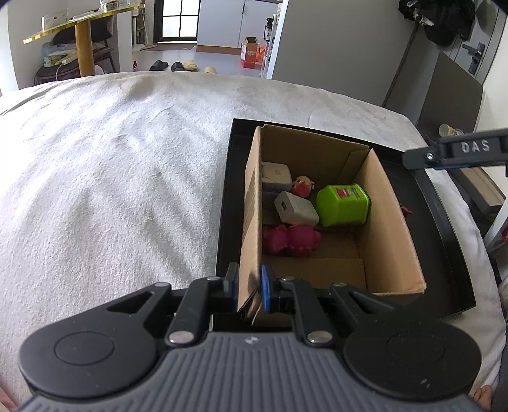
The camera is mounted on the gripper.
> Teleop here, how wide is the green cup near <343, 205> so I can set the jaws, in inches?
2.0 inches
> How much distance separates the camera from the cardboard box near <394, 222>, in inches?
8.5 inches
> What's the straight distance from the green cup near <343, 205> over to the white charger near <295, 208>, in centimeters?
5.7 centimeters
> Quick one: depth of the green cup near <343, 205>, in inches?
10.2 inches
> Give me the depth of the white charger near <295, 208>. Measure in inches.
10.2 inches
